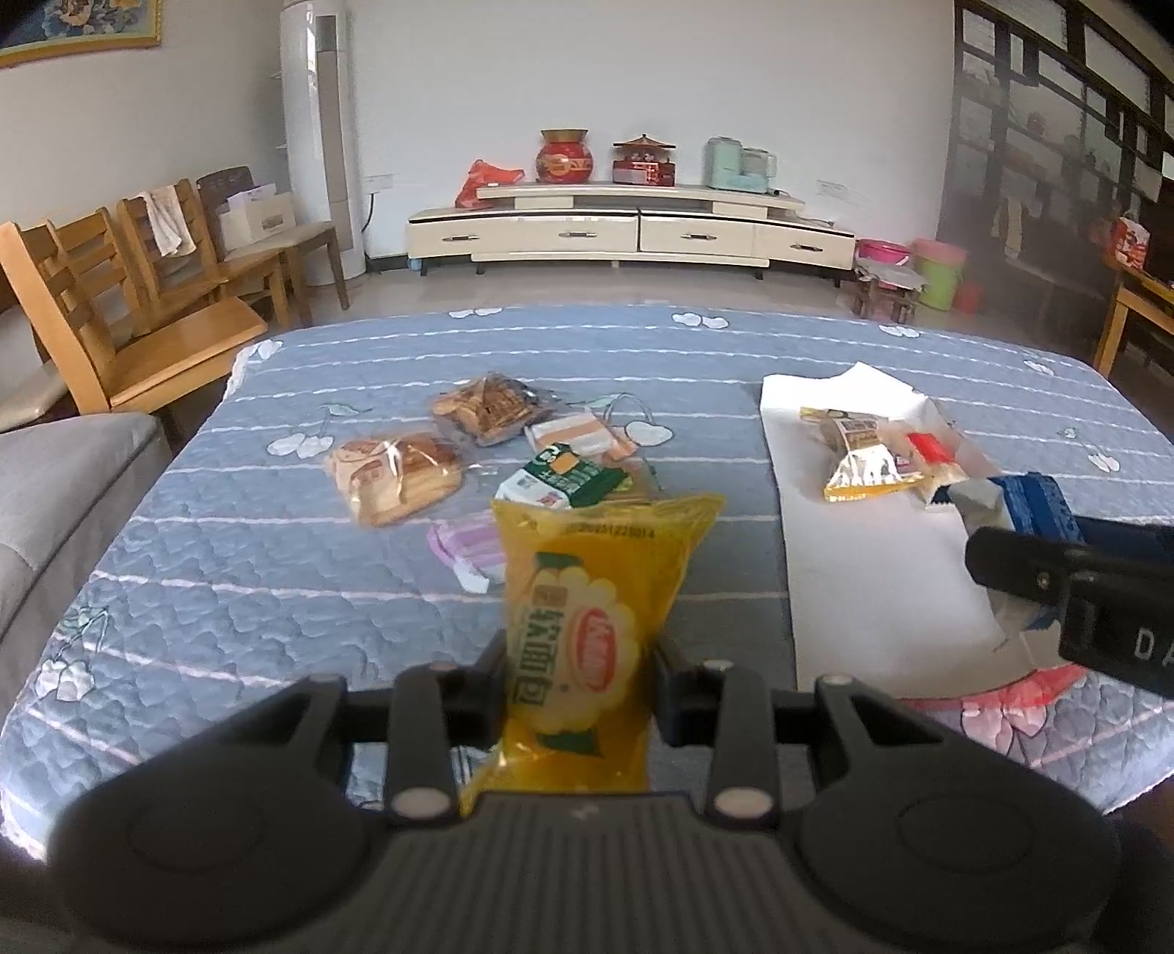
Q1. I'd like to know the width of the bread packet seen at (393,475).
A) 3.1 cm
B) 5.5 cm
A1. B

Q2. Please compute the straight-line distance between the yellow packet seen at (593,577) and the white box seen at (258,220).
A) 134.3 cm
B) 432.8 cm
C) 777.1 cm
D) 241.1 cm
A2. D

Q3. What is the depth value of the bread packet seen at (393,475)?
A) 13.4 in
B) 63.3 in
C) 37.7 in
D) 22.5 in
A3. A

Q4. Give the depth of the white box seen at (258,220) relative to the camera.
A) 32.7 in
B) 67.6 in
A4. B

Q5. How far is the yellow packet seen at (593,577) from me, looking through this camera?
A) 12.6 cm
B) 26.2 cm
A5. A

